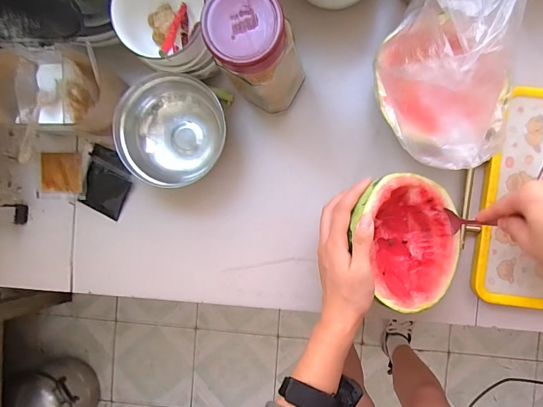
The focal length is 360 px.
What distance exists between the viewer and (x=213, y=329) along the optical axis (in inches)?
49.80

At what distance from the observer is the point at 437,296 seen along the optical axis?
0.401 m

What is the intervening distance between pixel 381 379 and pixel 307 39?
1.069 m

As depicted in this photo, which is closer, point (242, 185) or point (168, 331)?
point (242, 185)

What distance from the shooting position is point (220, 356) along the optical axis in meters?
1.267

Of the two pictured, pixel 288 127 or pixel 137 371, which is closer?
pixel 288 127

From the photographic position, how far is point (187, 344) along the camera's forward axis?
1.272m

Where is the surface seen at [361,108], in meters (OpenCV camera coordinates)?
(0.131, -0.133, 0.502)

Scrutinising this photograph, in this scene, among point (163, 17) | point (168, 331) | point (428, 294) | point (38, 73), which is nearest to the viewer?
point (428, 294)

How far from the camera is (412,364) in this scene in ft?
2.808

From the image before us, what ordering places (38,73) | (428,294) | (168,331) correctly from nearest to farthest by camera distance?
1. (428,294)
2. (38,73)
3. (168,331)

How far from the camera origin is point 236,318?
123.7cm

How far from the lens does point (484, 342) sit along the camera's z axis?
3.427ft

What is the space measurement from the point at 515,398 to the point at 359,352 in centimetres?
53.8

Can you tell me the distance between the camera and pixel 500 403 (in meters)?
1.026

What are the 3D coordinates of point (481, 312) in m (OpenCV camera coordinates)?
(0.297, 0.153, 0.451)

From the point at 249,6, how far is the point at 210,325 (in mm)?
1107

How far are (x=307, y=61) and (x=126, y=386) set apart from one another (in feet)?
4.258

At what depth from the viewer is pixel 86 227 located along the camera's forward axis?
0.575 metres

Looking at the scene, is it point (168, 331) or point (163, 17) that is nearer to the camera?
point (163, 17)

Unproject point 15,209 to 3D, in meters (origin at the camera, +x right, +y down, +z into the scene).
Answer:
(-0.352, 0.013, 0.568)

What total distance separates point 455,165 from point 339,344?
0.228 metres

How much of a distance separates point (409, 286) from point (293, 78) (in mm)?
296
